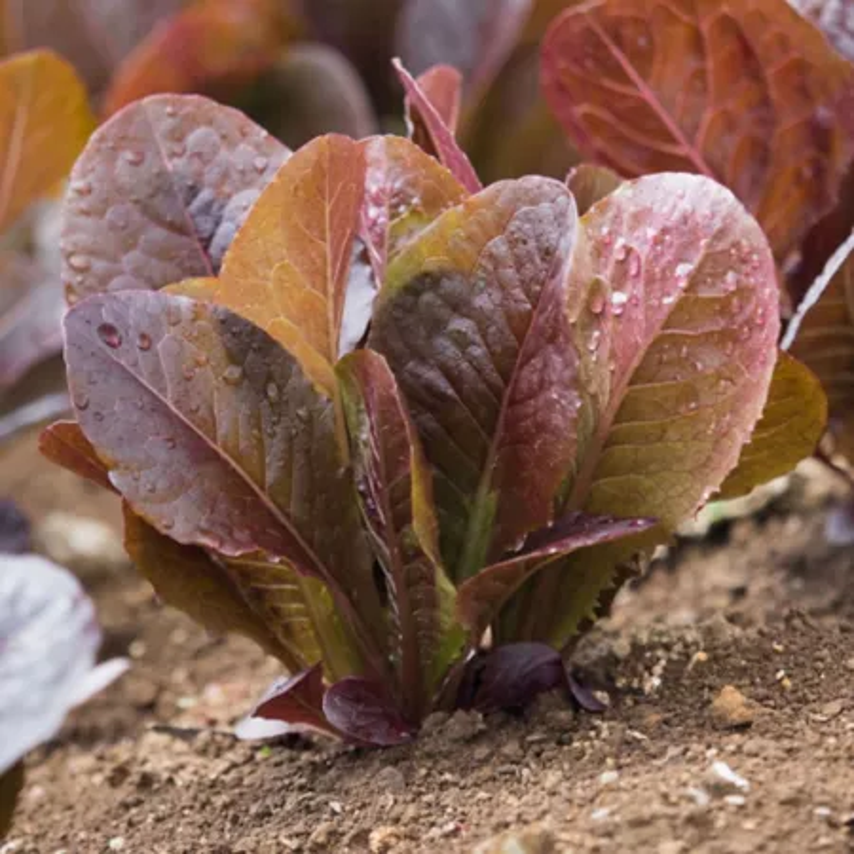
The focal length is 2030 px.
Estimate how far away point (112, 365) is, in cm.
38.7
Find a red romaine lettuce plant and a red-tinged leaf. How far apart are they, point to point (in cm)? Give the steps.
Red romaine lettuce plant: pixel (401, 395), depth ≈ 39.0 cm
Red-tinged leaf: pixel (661, 369), depth ≈ 40.1 cm
Difference across the image ≈ 5.2 cm
Depth difference = 40.1 − 39.0 = 1.1 cm
Total distance = √(difference across the image² + depth difference²) = √(5.2² + 1.1²) = 5.3 cm
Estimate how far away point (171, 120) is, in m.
0.44
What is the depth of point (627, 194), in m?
0.40
